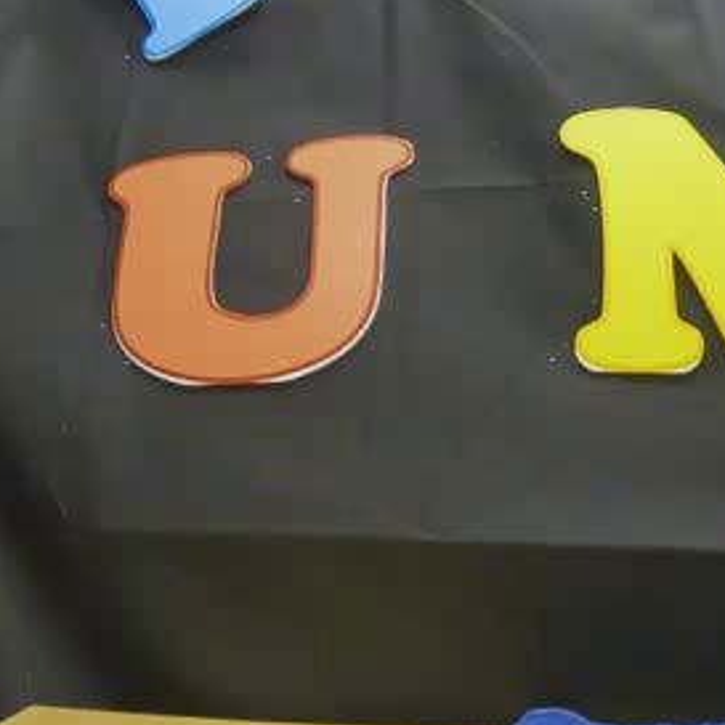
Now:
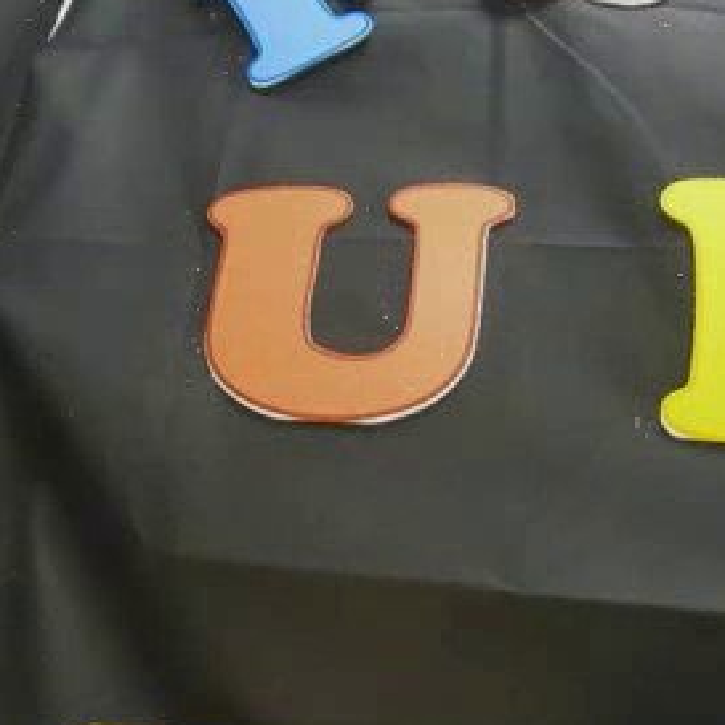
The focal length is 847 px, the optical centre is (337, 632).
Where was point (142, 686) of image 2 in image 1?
[81, 664]
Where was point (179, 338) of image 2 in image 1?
[86, 314]
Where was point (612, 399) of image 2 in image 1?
[524, 338]
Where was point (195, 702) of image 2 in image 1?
[135, 676]
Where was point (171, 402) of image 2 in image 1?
[83, 378]
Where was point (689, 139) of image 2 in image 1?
[588, 72]
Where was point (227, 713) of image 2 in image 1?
[167, 684]
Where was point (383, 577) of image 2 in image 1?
[303, 537]
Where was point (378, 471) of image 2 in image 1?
[292, 429]
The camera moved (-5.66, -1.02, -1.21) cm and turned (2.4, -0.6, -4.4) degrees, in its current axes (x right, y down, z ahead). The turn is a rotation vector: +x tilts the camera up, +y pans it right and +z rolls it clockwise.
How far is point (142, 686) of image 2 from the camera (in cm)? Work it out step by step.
Match in image 1: (81, 664)
Lens distortion: too large to triangulate
Depth by eye ≈ 85.8 cm
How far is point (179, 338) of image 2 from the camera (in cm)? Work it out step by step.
Match in image 1: (86, 314)
Lens distortion: too large to triangulate
Depth by eye ≈ 82.3 cm
